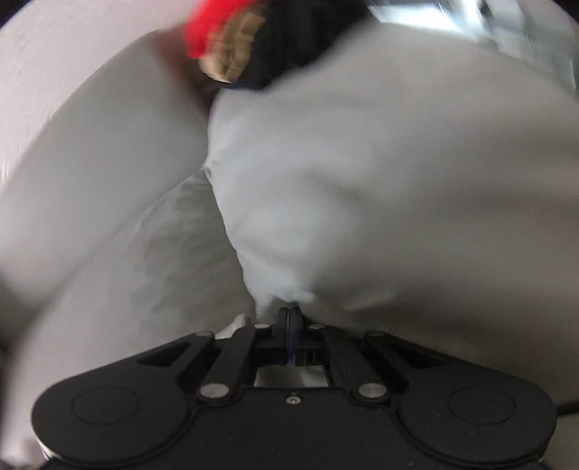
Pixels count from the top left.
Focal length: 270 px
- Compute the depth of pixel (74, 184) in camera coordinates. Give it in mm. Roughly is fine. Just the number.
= 322
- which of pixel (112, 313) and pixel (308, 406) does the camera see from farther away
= pixel (112, 313)
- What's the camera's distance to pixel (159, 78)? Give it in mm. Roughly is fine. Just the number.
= 298
